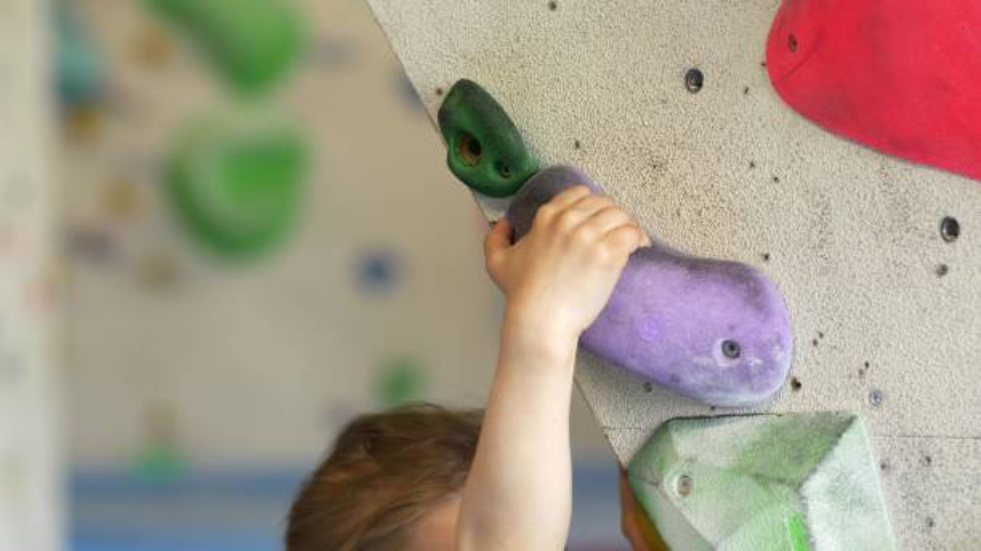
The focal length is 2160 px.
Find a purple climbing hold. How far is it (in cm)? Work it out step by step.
Pixel: (683, 314)
Opposite edges: (513, 199), (783, 382)
Size in the image = √((783 − 513)² + (382 − 199)²) = 326 px
Real size ≈ 18.5 cm
Depth = focal length × real size ÷ size in the image = 2160 × 18.5 ÷ 326 = 122.6 cm
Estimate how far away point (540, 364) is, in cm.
121.4
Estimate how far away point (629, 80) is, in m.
1.266
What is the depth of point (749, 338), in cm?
122.4
